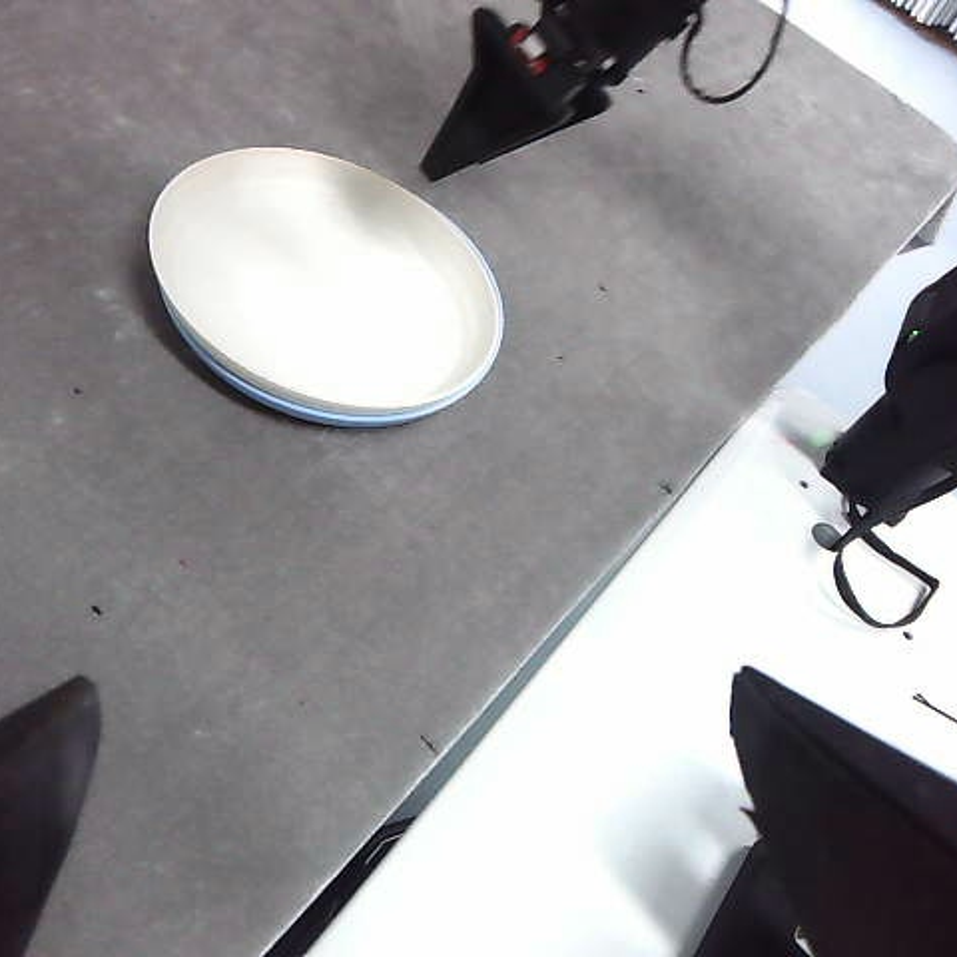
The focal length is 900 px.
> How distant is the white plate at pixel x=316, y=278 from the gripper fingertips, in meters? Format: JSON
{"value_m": 0.444}
